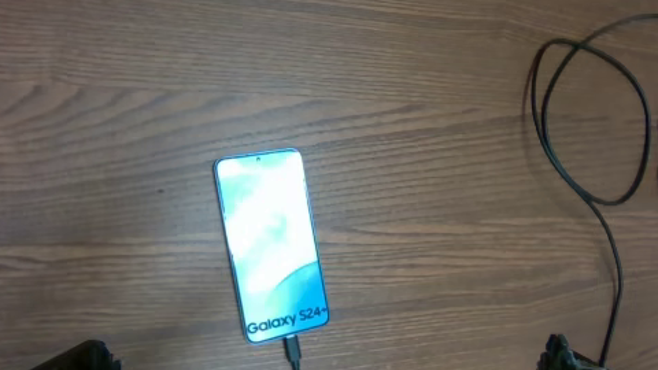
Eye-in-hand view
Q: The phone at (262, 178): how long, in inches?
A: Taking its longest dimension, the phone at (262, 178) measures about 6.1 inches.
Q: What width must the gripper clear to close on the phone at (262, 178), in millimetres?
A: The physical width of the phone at (262, 178) comes out to 74 millimetres.
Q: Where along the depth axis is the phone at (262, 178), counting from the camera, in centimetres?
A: The camera is separated from the phone at (262, 178) by 38.0 centimetres.
